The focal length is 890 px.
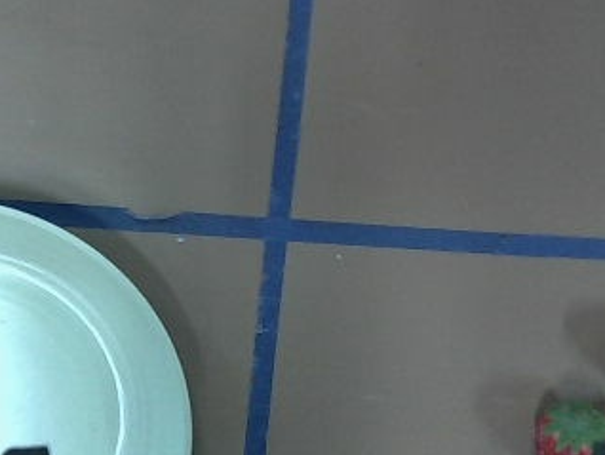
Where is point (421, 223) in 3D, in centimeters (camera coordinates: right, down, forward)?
(5.1, -0.2, 38.9)

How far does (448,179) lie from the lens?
38.7 centimetres

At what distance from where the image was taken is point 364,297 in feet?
1.281

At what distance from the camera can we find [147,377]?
1.200ft

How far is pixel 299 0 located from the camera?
367 millimetres

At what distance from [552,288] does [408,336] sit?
2.68 inches

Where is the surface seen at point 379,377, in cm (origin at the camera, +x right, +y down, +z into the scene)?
(3.4, 6.7, 39.7)

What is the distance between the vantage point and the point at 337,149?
1.242 ft

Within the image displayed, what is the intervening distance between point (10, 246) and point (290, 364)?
0.129m

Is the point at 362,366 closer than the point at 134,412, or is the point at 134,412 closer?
the point at 134,412

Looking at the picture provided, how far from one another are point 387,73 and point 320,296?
0.099 m

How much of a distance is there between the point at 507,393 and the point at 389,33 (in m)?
0.169

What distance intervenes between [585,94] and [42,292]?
244 mm

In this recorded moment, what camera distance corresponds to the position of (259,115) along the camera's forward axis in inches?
14.63

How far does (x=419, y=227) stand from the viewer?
38.9 cm

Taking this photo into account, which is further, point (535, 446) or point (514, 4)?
point (535, 446)

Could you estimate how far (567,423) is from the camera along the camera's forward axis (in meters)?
0.388

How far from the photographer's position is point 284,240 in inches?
15.02

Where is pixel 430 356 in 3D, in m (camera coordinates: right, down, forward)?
(0.057, 0.058, 0.399)

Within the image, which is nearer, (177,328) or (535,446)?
(177,328)

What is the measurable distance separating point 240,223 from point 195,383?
0.240 feet
